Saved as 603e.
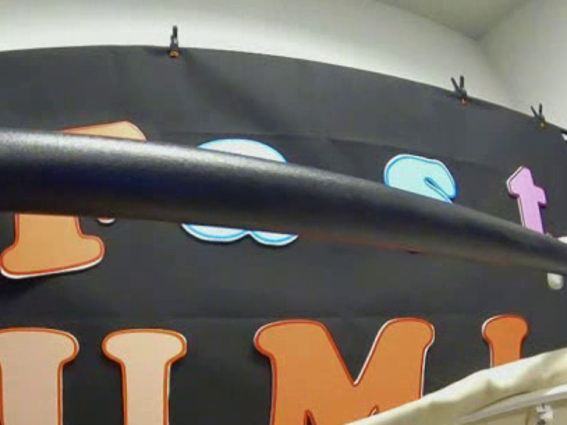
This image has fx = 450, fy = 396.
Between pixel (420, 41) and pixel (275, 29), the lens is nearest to pixel (275, 29).
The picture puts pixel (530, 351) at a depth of 0.84 m.
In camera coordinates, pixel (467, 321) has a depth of 0.82 m.
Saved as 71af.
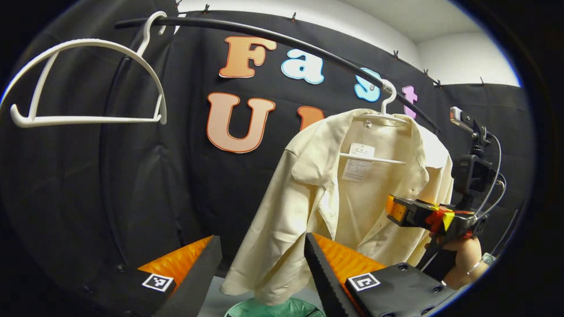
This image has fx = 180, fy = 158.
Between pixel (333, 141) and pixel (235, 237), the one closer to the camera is pixel (333, 141).
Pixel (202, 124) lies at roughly 0.82 m from the camera.
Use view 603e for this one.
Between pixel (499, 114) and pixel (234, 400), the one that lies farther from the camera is pixel (499, 114).
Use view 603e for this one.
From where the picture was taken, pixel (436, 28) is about 1.31 m away.
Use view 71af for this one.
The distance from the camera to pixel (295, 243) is 0.33 m.
